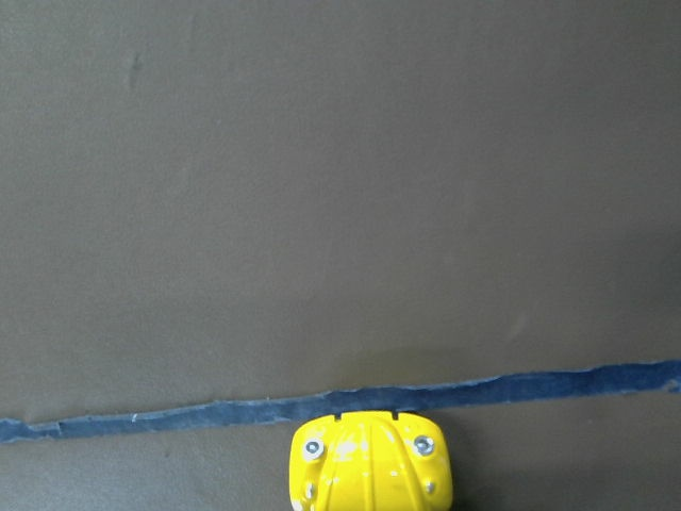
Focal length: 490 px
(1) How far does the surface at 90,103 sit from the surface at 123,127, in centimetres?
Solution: 1.1
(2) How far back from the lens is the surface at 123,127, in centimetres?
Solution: 14.1
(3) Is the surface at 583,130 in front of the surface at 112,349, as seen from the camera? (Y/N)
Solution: Y.
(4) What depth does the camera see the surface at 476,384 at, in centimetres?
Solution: 15.5
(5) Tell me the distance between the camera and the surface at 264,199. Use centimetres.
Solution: 14.4
